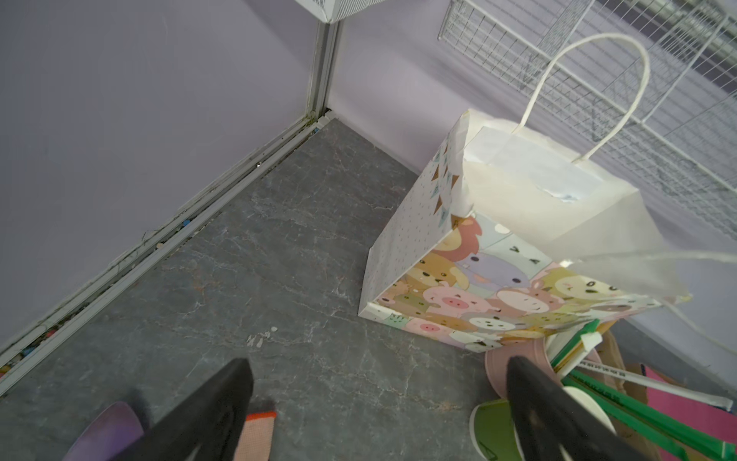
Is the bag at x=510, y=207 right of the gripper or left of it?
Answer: right
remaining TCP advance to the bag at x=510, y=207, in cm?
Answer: 23.5 centimeters
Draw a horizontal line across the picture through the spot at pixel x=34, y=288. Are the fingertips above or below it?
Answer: below
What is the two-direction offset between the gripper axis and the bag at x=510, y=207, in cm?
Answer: right by 17.2 centimeters and down by 3.6 centimeters
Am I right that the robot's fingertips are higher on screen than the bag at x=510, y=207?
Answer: no
